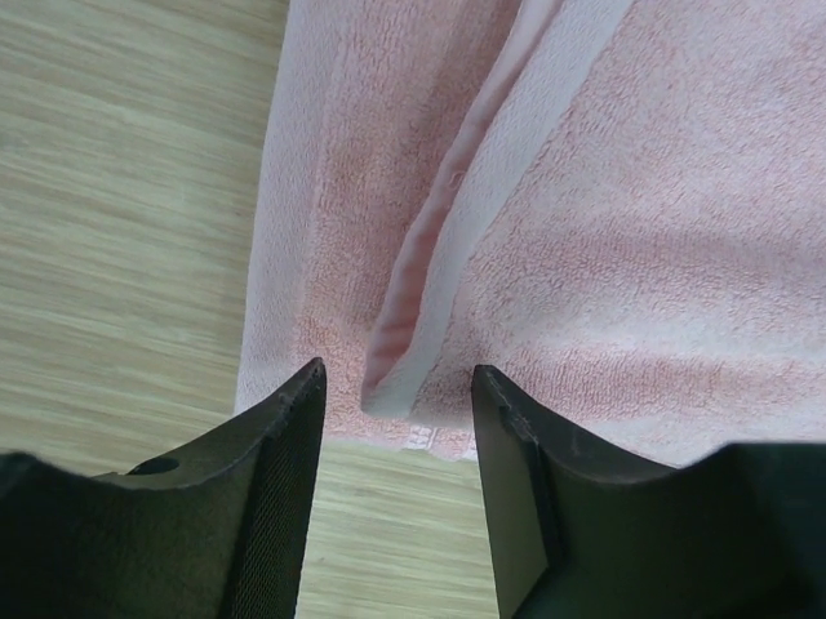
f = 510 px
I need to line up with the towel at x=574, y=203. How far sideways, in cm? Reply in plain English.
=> My estimate is 5.2 cm right.
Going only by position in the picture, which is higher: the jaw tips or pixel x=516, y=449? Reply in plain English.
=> The jaw tips are higher in the picture.
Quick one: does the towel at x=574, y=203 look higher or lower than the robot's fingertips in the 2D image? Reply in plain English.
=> The towel at x=574, y=203 is higher in the 2D image.
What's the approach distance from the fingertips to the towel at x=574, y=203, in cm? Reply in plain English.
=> 4.1 cm ahead.
